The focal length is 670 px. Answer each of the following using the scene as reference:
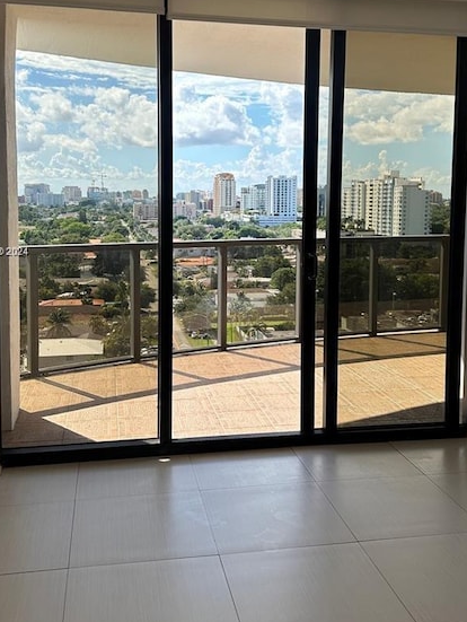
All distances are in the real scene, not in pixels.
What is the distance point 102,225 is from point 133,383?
878 millimetres

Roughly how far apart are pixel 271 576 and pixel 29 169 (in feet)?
7.28

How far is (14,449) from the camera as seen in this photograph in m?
3.55

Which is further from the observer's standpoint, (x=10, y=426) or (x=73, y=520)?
(x=10, y=426)

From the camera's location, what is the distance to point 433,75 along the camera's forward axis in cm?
363

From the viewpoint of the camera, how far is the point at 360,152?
11.9ft

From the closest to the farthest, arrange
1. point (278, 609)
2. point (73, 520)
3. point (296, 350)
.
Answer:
1. point (278, 609)
2. point (73, 520)
3. point (296, 350)

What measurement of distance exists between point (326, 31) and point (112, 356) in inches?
82.4

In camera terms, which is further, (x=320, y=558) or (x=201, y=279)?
(x=201, y=279)

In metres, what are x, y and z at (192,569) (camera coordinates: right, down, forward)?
(-0.15, 0.95, 2.59)

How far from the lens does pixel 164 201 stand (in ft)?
11.5

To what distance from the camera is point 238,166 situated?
12.2 feet

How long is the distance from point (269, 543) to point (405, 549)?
0.54m

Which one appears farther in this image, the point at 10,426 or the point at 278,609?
the point at 10,426

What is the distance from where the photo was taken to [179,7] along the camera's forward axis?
3201 mm

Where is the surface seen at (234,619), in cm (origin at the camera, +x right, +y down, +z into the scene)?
(0, 100, 230)

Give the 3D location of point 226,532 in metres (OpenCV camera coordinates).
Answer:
(-0.03, 0.90, 2.85)

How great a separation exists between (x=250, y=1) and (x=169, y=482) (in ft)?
7.90

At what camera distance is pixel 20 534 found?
2.83m

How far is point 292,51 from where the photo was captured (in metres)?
3.63

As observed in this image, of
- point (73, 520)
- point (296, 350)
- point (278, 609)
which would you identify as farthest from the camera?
point (296, 350)

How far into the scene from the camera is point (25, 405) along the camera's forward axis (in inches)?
144

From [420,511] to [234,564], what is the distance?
92cm
